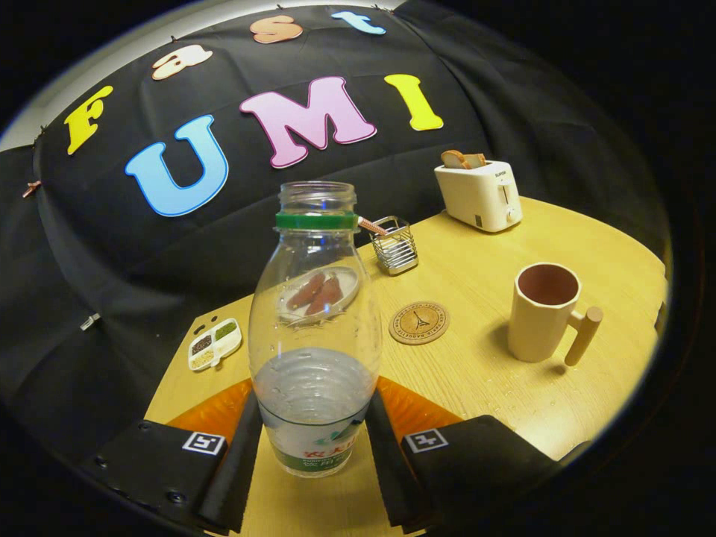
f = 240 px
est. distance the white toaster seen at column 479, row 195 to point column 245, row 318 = 633 millimetres
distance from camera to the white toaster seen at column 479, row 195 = 485 millimetres
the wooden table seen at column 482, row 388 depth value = 222 millimetres
